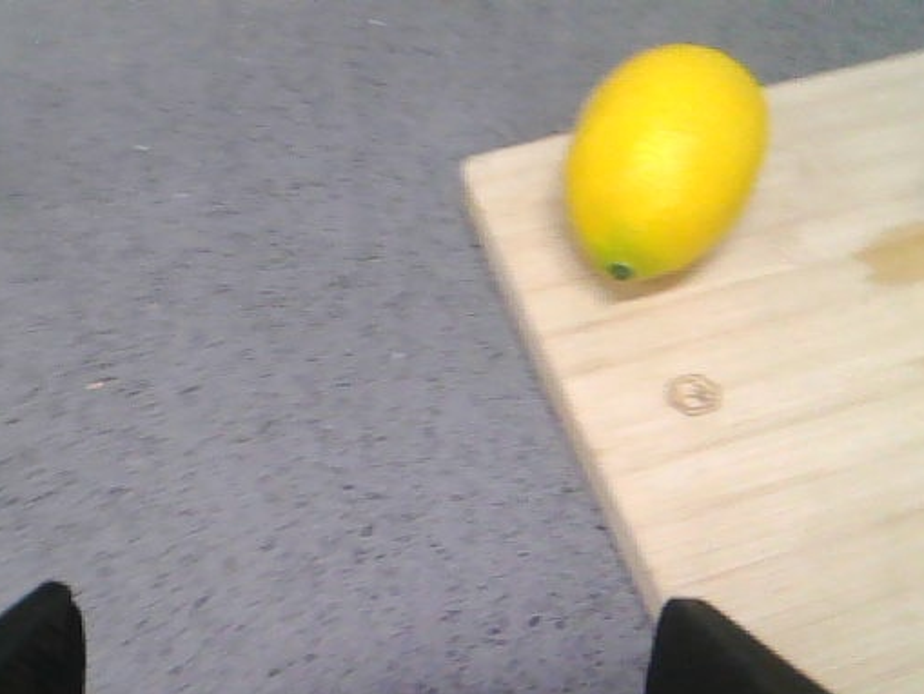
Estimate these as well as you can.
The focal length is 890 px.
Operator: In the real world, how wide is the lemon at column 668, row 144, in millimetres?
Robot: That'd be about 60mm.
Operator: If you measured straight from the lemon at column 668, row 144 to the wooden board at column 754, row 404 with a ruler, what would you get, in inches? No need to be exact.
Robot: Best guess: 3in.
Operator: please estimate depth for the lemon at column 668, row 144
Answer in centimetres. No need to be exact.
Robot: Around 28cm.
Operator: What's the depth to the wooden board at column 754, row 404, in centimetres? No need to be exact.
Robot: Close to 29cm.
